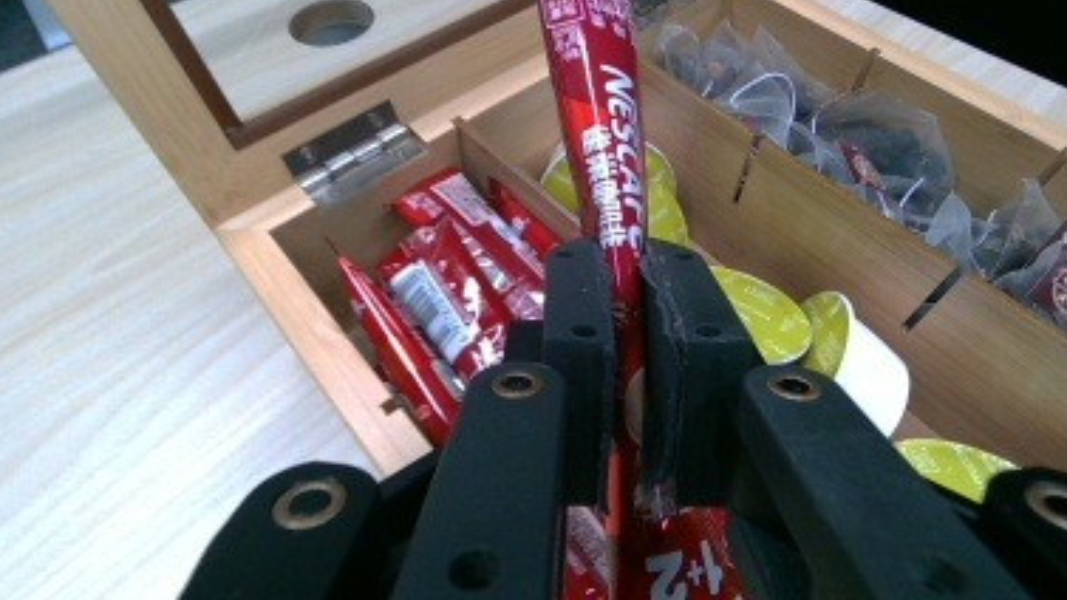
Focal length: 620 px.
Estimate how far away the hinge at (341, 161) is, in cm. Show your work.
Real span ≈ 3.8 cm
Edges: (300, 184), (405, 127)
Span in pixels = √((405 - 300)² + (184 - 127)²) = 119 px
Depth = focal length × real span / span in pixels = 620 × 3.8 / 119 = 19.8 cm
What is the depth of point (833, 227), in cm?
19.7
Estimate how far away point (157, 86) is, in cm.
16.0
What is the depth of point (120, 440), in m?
0.22
